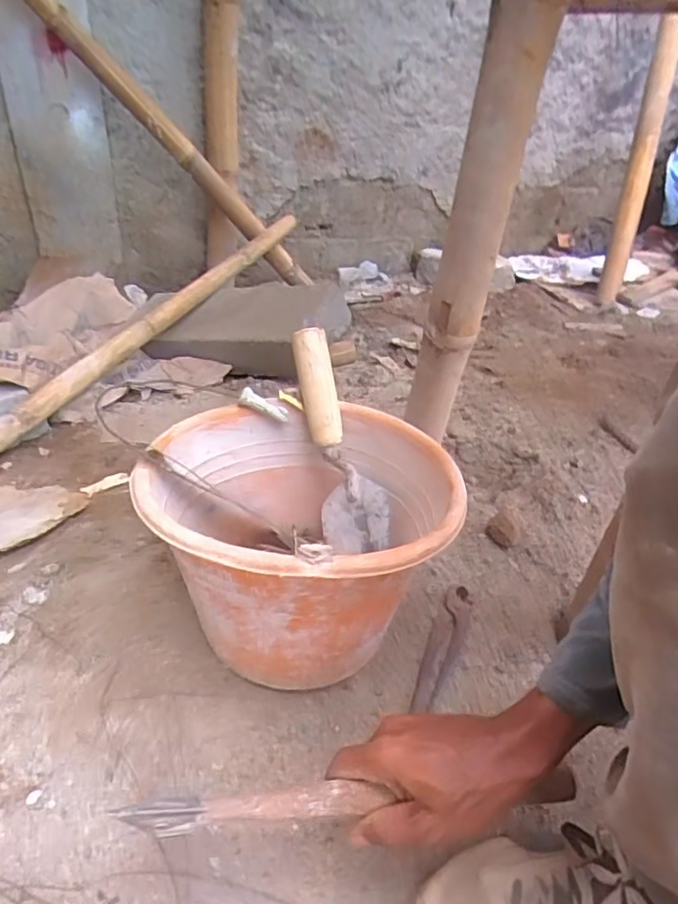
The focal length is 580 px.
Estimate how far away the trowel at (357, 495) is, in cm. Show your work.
Edges: (321, 328), (359, 553)
Real size ≈ 23.7 cm
Size in pixels = √((359 − 321)² + (553 − 328)²) = 228 px
Distance = focal length × real size ÷ size in pixels = 580 × 23.7 ÷ 228 = 60.3 cm
